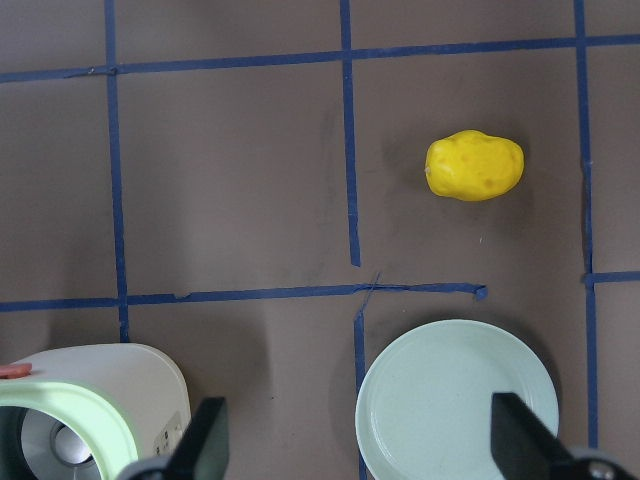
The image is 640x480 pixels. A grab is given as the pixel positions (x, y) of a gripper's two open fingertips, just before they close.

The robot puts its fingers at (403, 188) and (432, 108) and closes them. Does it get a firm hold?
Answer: No

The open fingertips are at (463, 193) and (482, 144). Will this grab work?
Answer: No

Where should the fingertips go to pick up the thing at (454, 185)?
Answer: [[471, 211], [473, 122]]

